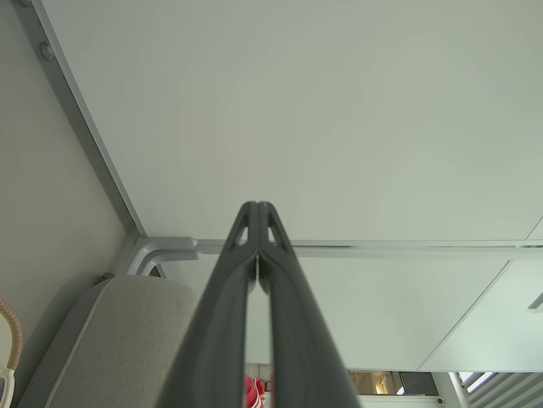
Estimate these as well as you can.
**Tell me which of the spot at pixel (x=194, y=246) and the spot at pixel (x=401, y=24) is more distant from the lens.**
The spot at pixel (x=194, y=246)

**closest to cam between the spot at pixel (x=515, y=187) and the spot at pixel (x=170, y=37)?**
The spot at pixel (x=170, y=37)

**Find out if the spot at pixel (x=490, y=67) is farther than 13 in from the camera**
Yes

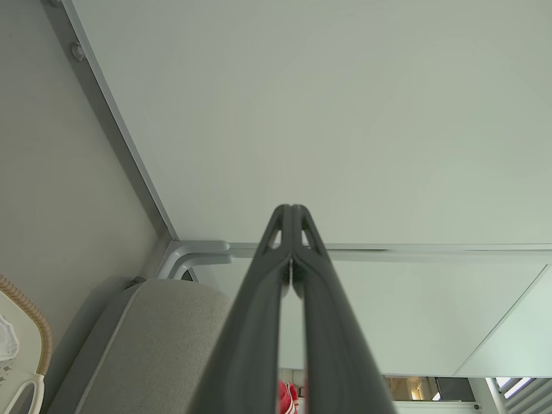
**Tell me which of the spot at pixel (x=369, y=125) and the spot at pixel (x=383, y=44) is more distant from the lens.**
The spot at pixel (x=369, y=125)

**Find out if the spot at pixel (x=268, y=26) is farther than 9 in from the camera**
Yes

